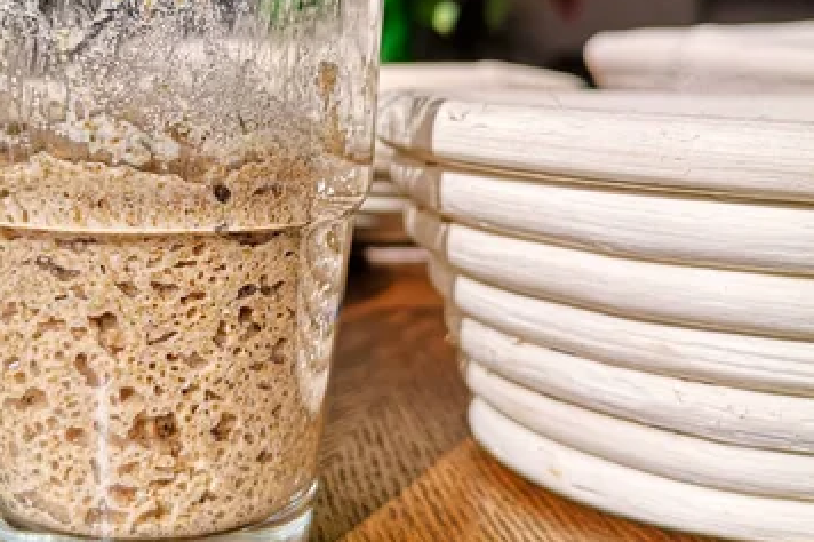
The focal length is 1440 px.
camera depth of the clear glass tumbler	24.5cm.
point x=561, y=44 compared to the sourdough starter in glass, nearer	The sourdough starter in glass.
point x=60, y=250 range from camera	24.8cm.
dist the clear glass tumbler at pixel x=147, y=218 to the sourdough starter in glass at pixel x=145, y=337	2.1cm.
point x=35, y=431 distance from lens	25.4cm.
